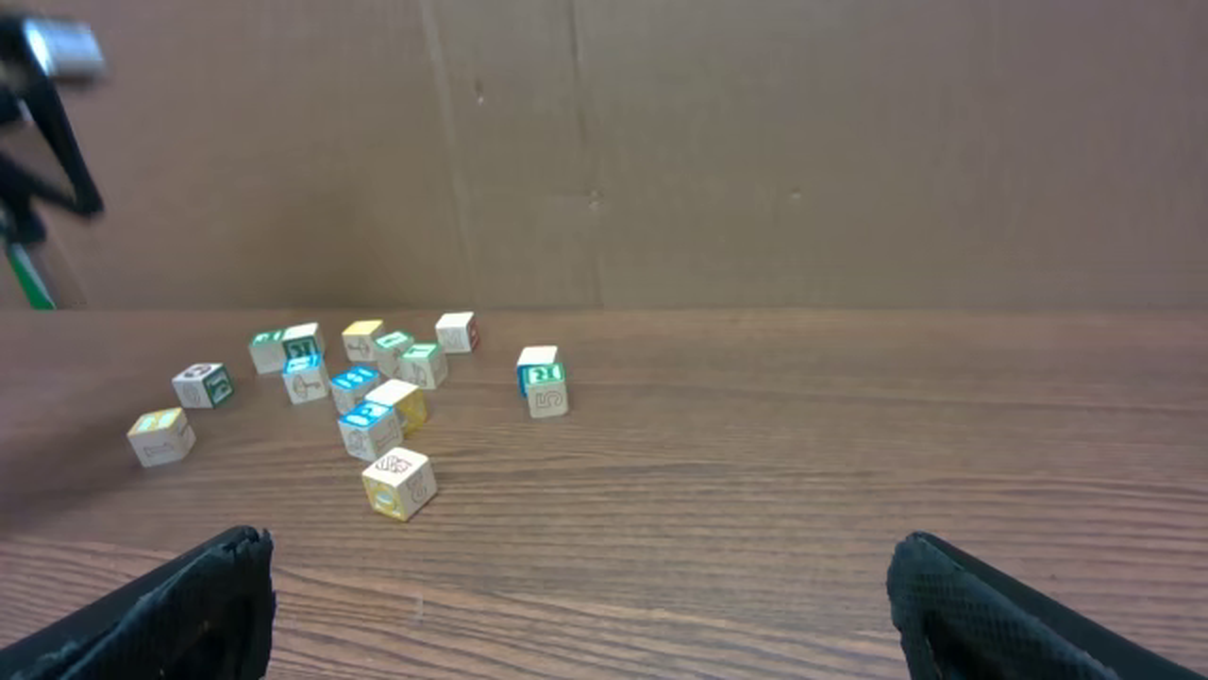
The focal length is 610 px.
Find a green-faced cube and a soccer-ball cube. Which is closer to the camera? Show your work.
Green-faced cube: pixel (202, 384), depth ≈ 52.8 cm
Soccer-ball cube: pixel (401, 478), depth ≈ 37.6 cm
Depths: 37.6 < 52.8
Closer to the camera: soccer-ball cube
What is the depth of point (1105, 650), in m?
0.061
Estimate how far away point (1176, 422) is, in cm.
39.6
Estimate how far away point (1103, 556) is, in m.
0.307
